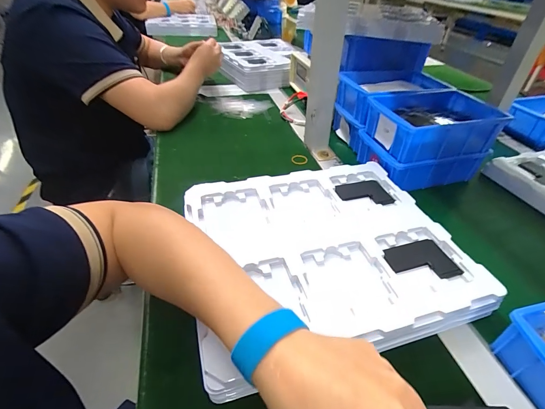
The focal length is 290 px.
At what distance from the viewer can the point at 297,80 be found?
861mm

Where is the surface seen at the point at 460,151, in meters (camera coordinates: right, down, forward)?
(0.313, -0.088, 0.474)

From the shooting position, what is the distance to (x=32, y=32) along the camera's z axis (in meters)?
0.59

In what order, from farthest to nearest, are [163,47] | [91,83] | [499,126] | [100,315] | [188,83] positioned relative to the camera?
1. [100,315]
2. [163,47]
3. [188,83]
4. [91,83]
5. [499,126]

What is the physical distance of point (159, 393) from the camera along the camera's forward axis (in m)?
0.26

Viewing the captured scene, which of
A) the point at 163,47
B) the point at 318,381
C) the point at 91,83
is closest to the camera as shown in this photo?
the point at 318,381

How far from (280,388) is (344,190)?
339 millimetres

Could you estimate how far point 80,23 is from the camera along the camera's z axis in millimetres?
590

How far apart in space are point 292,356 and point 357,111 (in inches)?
19.48

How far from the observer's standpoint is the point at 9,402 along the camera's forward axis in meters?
0.19

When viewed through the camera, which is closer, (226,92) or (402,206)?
(402,206)

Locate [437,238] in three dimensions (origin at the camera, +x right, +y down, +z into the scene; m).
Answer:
(0.218, 0.045, 0.370)

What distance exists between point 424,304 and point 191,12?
5.989ft

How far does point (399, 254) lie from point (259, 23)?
1.34m

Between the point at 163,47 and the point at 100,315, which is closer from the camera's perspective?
the point at 163,47

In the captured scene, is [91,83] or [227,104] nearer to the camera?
[91,83]

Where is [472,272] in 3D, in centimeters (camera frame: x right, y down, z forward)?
(23.3, 8.0, 32.3)

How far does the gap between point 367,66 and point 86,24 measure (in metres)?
0.56

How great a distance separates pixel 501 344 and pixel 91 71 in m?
0.77

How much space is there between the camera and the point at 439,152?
46.6 centimetres

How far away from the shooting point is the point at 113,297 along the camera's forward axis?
1.17m

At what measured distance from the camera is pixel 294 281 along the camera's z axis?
0.32 m

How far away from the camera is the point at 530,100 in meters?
0.73
